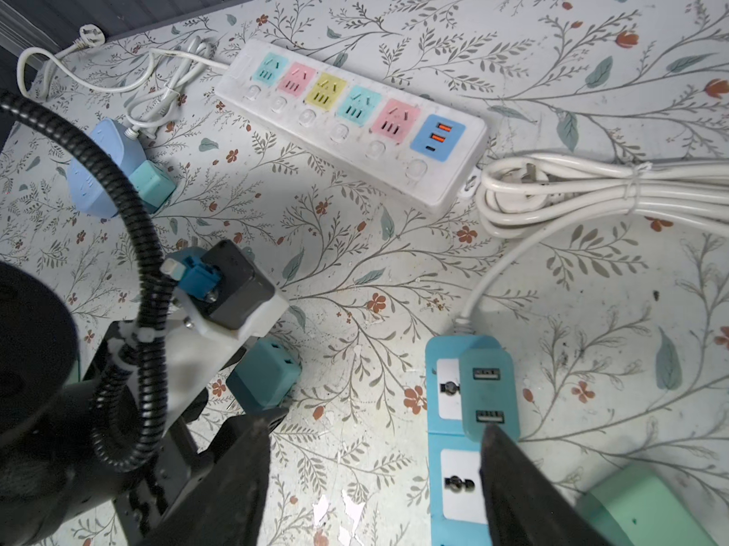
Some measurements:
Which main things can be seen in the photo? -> Power strips, white cables, small plug adapters, a floral-patterned surface, a black gripper
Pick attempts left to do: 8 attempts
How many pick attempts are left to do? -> 8 attempts
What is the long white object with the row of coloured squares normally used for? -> It is used to plug several electrical devices into one wall outlet.
What's the distance between the white strip at (351, 118) and the blue strip at (455, 482)? Tell me briefly. -> Around 272 mm.
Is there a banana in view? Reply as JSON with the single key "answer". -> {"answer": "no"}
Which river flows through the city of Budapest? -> The Danube flows through Budapest.
